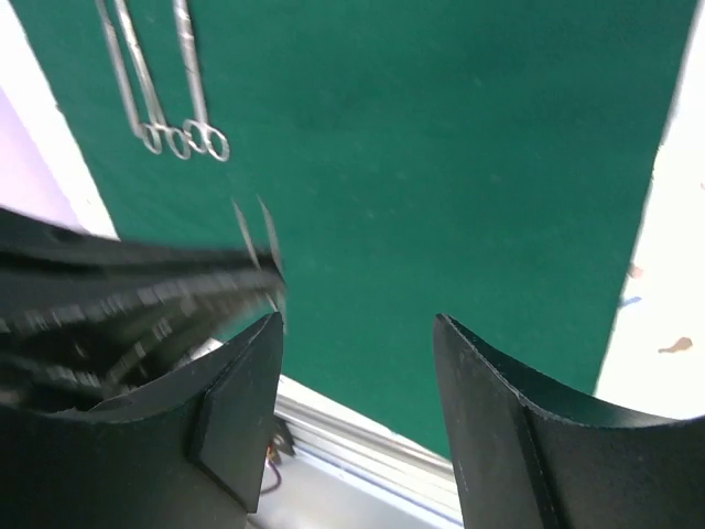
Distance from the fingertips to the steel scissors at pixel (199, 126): 29.9 centimetres.
